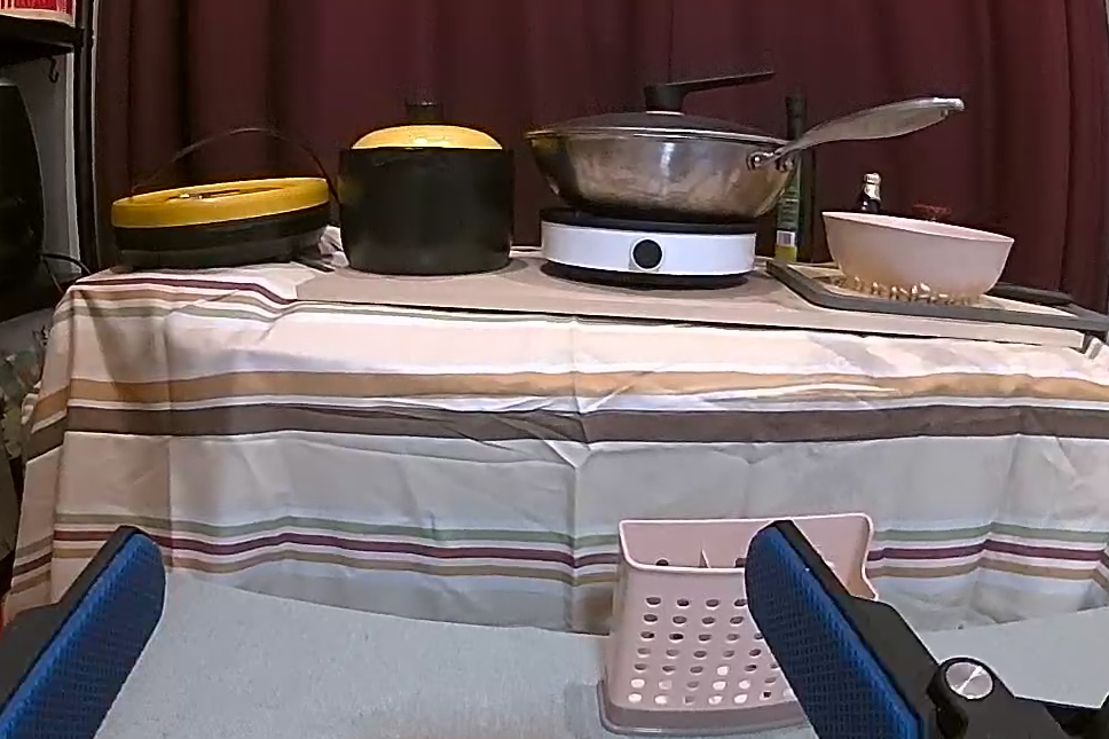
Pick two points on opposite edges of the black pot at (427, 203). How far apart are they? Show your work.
True span ≈ 21.1 cm
Edge pixels: (337, 189), (512, 189)
Apparent span = 512 - 337 = 175 px
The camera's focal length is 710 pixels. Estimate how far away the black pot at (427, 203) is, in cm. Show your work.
Distance from the camera = focal length * true span / apparent span = 710 * 21.1 / 175 = 85.6 cm
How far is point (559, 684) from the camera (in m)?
0.494
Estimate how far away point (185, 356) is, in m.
0.723
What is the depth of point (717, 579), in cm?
39.7
